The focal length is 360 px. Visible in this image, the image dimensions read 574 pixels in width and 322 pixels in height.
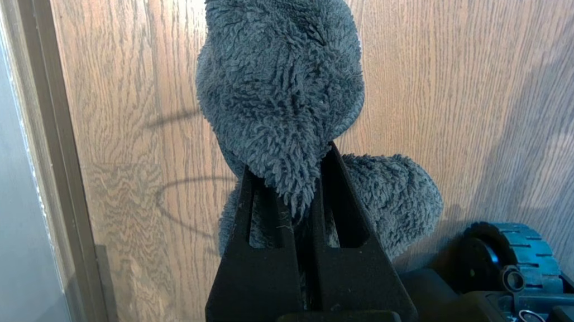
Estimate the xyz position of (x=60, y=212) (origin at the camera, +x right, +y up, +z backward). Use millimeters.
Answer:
(-296, -68, -455)

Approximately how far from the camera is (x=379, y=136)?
1.676ft

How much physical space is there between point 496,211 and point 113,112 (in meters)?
0.568

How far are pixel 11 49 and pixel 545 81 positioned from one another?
629 mm

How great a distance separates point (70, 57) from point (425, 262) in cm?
59.3

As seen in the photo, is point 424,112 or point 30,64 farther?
point 424,112

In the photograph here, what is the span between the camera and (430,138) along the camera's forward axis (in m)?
0.516

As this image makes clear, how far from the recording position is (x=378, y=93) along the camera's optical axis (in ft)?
1.590

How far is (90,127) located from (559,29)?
0.603 meters

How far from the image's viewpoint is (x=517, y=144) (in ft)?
1.731

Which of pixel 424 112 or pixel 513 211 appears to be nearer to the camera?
pixel 424 112

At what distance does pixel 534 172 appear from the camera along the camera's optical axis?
1.801 ft

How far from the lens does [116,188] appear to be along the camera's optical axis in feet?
1.684

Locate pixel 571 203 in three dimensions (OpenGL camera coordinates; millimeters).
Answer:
(416, -62, -573)

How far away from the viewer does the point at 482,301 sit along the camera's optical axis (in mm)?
394

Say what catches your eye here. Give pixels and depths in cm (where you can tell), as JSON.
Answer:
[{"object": "floor", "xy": [125, 88], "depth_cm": 45.5}, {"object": "fuzzy dark grey cloth", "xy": [281, 67]}]

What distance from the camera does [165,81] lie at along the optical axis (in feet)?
1.494

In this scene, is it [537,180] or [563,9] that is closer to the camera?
[563,9]
